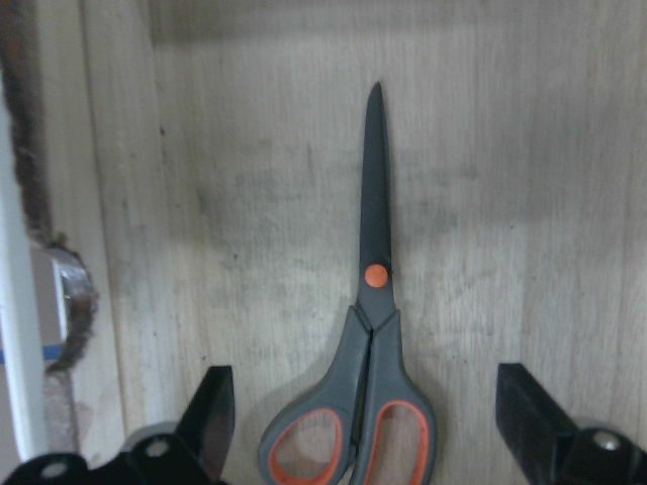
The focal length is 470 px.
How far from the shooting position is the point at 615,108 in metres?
0.199

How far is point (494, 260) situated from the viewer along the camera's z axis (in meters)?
0.208

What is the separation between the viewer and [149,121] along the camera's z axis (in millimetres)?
195

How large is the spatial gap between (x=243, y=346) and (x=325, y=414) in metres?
0.049

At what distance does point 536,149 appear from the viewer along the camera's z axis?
0.202 meters

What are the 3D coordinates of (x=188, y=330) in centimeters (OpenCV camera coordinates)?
(-6.4, 4.1, 21.6)

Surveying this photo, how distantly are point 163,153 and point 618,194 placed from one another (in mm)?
200

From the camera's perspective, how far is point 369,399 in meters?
0.205

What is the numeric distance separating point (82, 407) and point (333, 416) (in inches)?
4.02

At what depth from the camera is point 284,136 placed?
0.205 meters

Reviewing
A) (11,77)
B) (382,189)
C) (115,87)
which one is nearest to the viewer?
(11,77)

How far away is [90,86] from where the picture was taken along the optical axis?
0.542 ft

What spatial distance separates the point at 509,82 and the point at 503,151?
2.9 cm

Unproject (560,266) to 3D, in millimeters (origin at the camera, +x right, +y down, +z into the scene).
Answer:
(103, 11, 208)

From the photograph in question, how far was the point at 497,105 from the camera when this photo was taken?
0.656 feet

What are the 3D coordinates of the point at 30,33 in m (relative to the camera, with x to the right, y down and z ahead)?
(-0.091, -0.063, 0.142)

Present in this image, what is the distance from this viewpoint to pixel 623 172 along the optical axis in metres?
0.202

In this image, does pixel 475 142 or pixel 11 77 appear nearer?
pixel 11 77

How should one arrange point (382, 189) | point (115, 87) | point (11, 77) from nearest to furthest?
point (11, 77), point (115, 87), point (382, 189)

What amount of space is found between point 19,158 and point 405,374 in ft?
0.545

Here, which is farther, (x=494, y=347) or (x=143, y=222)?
(x=494, y=347)

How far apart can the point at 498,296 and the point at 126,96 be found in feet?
0.579

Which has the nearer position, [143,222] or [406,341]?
[143,222]
